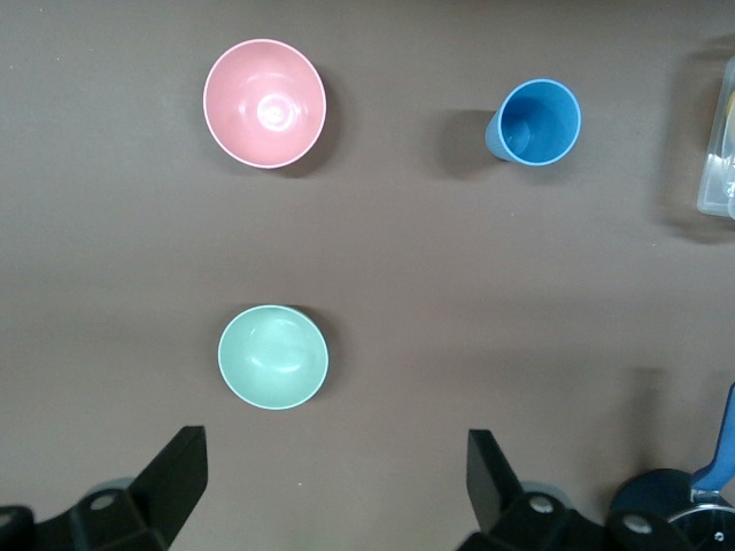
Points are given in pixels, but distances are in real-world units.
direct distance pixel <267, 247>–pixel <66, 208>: 10 in
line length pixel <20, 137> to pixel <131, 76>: 6 in
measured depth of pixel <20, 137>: 21 in
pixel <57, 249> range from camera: 22 in
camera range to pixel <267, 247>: 22 in
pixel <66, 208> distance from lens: 22 in
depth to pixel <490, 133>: 20 in
